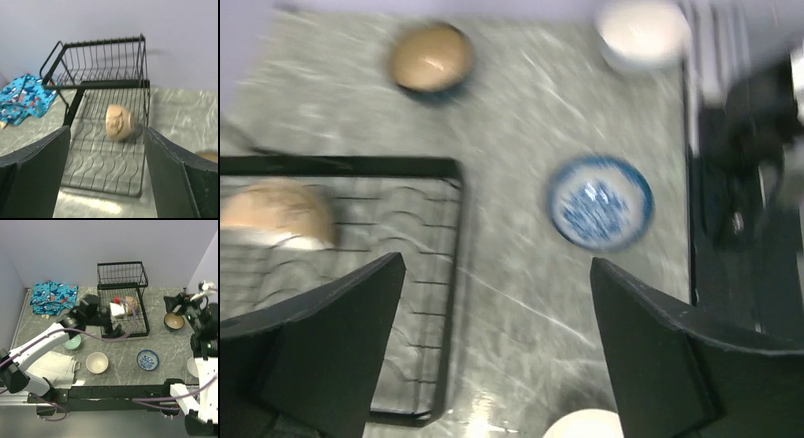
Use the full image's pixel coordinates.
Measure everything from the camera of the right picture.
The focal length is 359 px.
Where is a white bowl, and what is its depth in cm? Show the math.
Position in the image: (641, 27)
Opposite edges: (600, 41), (688, 27)
Size in the image = sqrt((688 - 600)^2 + (41 - 27)^2) = 89 px
Actual size: about 12.0 cm
Distance from the camera = focal length * actual size / size in the image = 359 * 12.0 / 89 = 48.4 cm
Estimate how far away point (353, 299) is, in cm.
10.4
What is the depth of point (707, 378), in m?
0.062
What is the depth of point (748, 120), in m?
0.348
